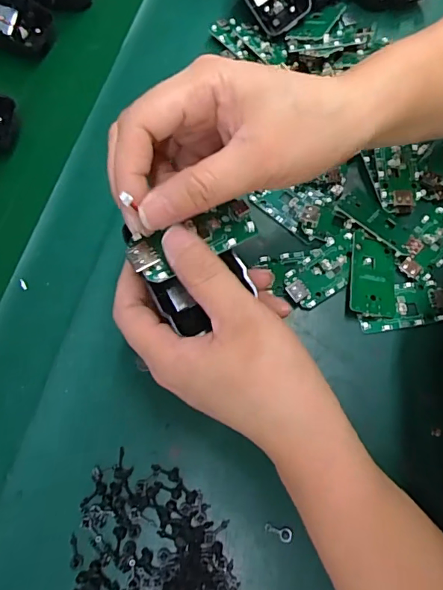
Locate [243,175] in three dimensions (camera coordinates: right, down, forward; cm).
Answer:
(1.0, -5.1, 19.1)

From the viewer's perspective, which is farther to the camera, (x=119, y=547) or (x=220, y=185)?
(x=119, y=547)

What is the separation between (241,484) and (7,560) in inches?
5.39

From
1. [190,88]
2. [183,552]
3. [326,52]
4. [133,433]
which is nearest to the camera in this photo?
[190,88]

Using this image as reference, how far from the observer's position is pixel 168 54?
15.01 inches

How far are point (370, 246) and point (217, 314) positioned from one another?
0.535 feet

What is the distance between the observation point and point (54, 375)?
286 mm

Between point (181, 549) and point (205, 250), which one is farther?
point (181, 549)

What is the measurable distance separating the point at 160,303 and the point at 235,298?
1.55 inches

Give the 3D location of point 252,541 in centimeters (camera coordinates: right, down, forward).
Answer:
(1.7, 14.0, 25.6)

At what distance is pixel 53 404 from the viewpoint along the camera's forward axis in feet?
0.919

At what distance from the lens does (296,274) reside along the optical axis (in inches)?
11.97

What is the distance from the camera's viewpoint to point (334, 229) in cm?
31.6

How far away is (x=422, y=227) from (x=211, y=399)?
217 millimetres

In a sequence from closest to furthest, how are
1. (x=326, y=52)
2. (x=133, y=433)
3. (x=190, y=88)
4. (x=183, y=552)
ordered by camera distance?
(x=190, y=88) < (x=183, y=552) < (x=133, y=433) < (x=326, y=52)

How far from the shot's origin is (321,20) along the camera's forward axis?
374 mm

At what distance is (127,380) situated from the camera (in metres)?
0.292

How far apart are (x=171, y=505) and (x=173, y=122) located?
20.6 centimetres

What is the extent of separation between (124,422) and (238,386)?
0.122 m

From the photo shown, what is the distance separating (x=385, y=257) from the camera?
308 mm

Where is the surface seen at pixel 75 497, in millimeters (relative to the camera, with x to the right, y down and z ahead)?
(-85, 117, 261)

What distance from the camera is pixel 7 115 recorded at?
35.3cm

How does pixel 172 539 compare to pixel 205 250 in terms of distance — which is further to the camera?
pixel 172 539
